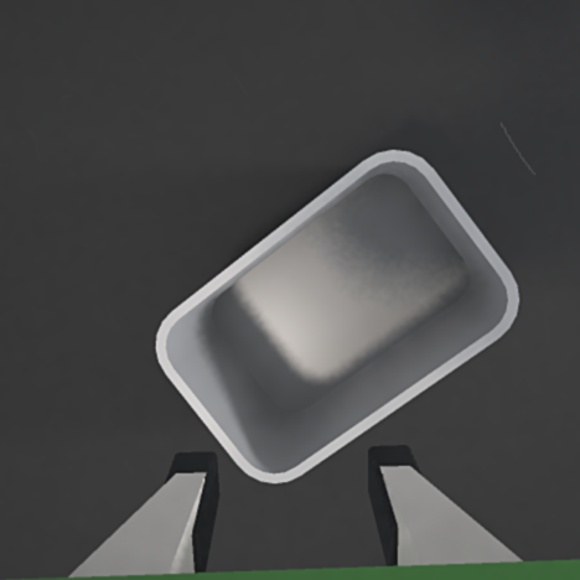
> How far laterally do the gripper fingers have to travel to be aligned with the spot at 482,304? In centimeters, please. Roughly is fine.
Maybe 8 cm to the right.
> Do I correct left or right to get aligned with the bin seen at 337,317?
Right, judging by the image.
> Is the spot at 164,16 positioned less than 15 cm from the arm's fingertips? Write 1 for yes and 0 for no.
0
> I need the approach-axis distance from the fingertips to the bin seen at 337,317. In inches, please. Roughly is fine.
7 in in the pointing direction.
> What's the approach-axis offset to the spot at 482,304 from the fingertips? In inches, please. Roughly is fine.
5 in from the fingertips.
